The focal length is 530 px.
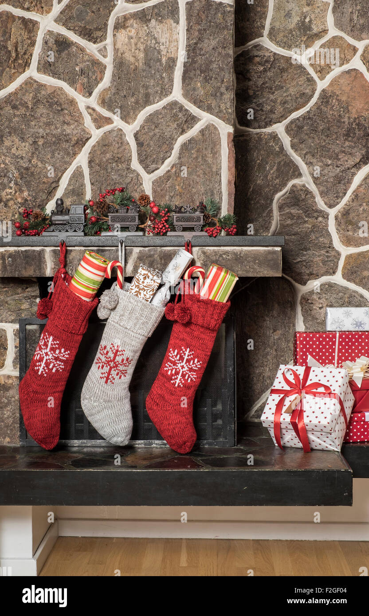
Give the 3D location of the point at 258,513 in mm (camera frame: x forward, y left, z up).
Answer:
(2281, -315, -877)

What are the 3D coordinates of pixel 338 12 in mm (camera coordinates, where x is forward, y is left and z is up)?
(2371, -681, 1313)

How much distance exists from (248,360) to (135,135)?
1.07 meters

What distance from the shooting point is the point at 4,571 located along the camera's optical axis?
193 centimetres

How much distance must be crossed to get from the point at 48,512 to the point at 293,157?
6.09ft

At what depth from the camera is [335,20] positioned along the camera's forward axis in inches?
93.4

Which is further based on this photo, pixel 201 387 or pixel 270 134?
pixel 270 134

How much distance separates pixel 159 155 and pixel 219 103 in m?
0.30

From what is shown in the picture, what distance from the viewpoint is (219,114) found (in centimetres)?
203

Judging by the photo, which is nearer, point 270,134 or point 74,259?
point 74,259

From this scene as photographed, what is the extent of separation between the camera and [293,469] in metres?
1.72

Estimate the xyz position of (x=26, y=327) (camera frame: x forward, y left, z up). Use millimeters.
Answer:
(2002, 590, -72)

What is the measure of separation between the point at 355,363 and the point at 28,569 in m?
1.42

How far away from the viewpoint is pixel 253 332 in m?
2.40

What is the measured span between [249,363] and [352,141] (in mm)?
1083

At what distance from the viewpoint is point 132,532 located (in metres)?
2.30

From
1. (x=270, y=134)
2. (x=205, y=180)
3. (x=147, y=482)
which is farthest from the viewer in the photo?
(x=270, y=134)

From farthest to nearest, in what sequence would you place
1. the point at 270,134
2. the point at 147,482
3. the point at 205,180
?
the point at 270,134, the point at 205,180, the point at 147,482

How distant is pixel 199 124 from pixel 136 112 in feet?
0.80

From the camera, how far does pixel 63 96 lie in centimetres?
204

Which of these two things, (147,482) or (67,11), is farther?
(67,11)

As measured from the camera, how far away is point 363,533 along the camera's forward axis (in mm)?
2258

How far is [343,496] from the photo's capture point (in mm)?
1692
